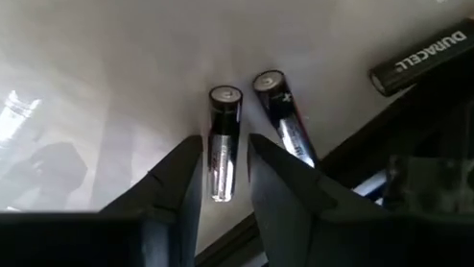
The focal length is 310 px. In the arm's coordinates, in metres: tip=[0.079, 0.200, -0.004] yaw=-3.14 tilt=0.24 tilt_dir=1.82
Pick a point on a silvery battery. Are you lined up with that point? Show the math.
Silvery battery: pixel (221, 152)
Going straight down, the gripper lands at: (228, 147)
Offset right in the image ≈ -0.003 m
Offset up in the image ≈ -0.002 m
Image right, in the arm's axes = (cos(yaw), sin(yaw)) = (cos(-3.14), sin(-3.14)) = (-1.000, -0.002)
Image up, in the arm's axes = (-sin(yaw), cos(yaw)) = (0.002, -1.000)
Move = offset right × image right + offset up × image up = -0.003 × (-1.000, -0.002) + (-0.002) × (0.002, -1.000) = (0.003, 0.002) m
Goal = tip + move = (0.079, 0.200) + (0.003, 0.002) = (0.082, 0.202) m
Distance to move = √(0.003² + 0.002²) = 0.004 m
Lined up (within 0.02 m)? 0.004 < 0.02, so yes
